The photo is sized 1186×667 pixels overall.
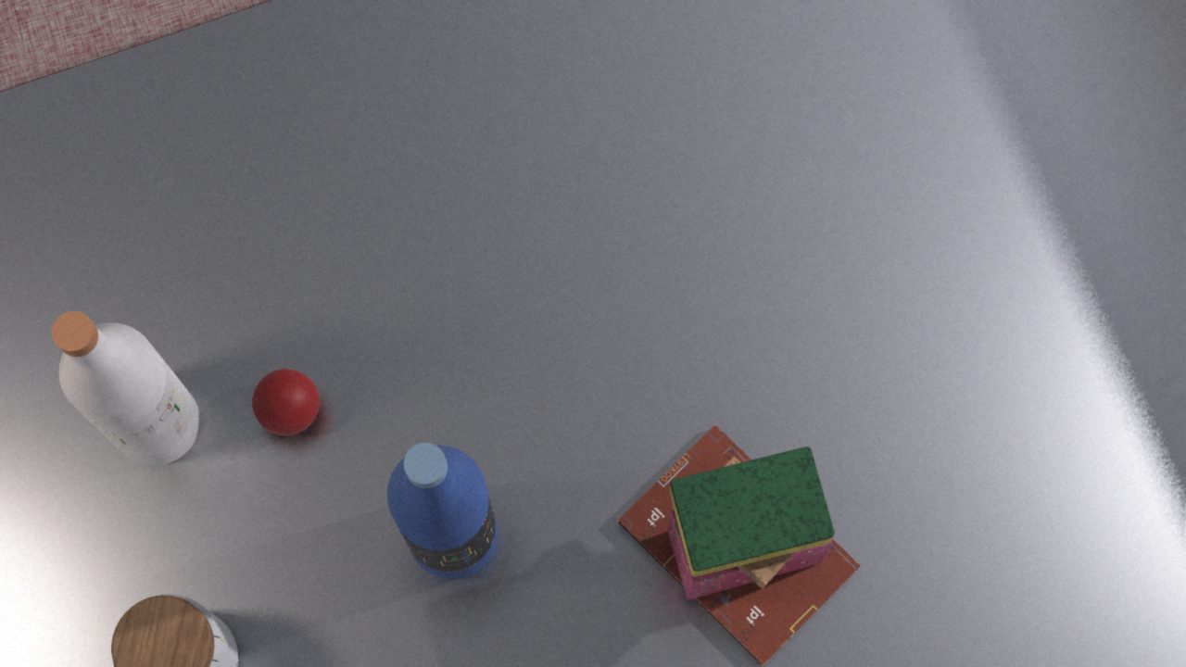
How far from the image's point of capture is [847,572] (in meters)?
1.78

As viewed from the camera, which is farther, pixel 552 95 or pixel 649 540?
pixel 552 95

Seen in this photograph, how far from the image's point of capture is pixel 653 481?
181.8 cm

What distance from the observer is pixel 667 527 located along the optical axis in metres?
1.79

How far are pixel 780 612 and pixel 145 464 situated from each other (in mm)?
553

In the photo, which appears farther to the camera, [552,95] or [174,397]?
[552,95]

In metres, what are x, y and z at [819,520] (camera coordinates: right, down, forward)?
(0.174, 0.143, 1.636)

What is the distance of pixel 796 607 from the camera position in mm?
1774

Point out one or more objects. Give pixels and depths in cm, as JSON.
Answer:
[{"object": "bottle", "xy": [125, 389], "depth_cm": 162.7}]

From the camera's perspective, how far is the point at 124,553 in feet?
5.92

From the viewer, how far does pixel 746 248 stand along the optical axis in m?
1.87

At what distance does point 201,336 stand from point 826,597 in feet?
1.91

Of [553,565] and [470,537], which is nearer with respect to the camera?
[470,537]

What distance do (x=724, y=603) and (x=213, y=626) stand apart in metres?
0.42

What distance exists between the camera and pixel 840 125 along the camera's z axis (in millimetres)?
1901

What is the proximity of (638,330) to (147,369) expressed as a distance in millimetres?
438

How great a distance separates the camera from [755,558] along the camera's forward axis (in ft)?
5.38

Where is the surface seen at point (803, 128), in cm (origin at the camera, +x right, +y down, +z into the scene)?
(18.8, -18.3, 190.1)
